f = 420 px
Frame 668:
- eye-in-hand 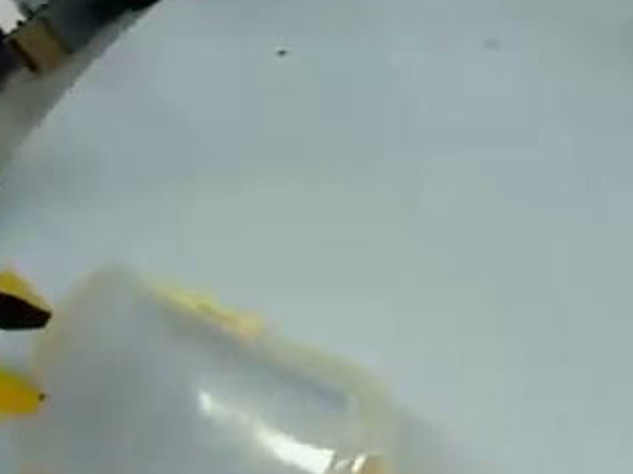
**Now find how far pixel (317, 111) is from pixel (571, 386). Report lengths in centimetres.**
26.8

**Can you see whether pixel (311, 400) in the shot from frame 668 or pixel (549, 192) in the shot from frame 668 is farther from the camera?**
pixel (549, 192) in the shot from frame 668

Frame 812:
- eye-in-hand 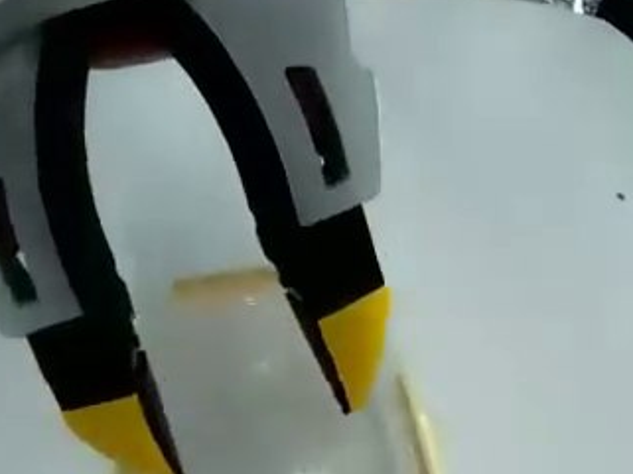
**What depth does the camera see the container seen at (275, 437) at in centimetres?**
19.6

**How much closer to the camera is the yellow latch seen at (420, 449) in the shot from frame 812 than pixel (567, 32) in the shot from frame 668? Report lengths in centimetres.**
13.9

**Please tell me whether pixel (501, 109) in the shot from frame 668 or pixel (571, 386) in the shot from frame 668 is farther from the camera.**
pixel (501, 109) in the shot from frame 668

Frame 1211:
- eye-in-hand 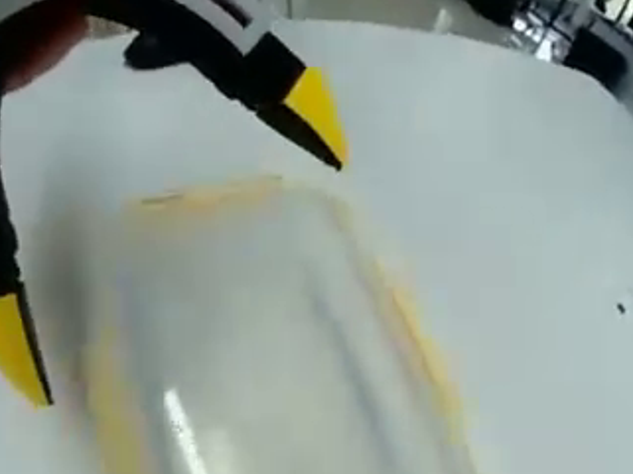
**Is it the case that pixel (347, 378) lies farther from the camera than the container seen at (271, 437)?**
Yes.

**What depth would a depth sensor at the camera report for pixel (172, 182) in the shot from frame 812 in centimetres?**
30.6

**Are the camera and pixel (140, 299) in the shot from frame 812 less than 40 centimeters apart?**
Yes.

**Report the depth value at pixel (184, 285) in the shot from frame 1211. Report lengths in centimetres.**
22.3

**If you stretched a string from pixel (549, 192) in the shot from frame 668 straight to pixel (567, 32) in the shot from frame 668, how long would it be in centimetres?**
24.1

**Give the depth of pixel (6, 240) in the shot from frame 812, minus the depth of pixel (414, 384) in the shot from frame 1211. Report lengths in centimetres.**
-14.2

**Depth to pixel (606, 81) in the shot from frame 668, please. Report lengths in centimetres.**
27.8

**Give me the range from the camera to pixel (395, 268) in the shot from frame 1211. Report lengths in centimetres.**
25.9

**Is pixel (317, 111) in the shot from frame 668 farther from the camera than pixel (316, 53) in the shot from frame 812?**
Yes.

